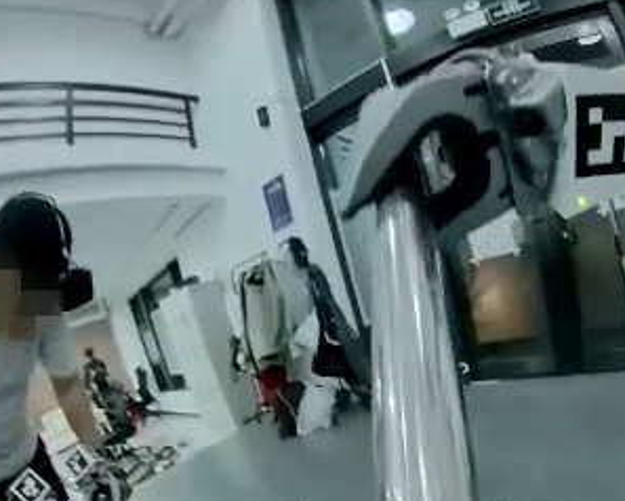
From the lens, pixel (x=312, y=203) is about 120in away.
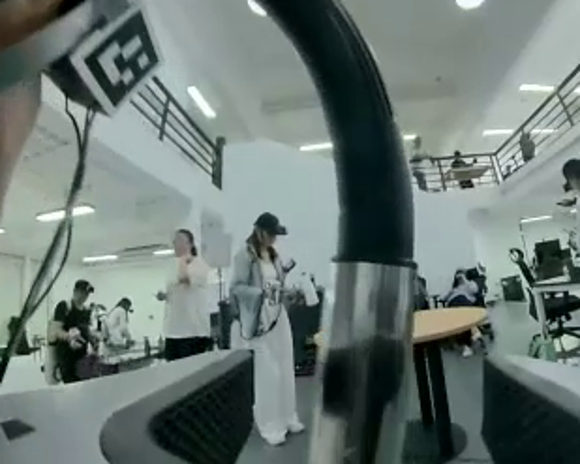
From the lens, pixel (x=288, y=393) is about 82in away.
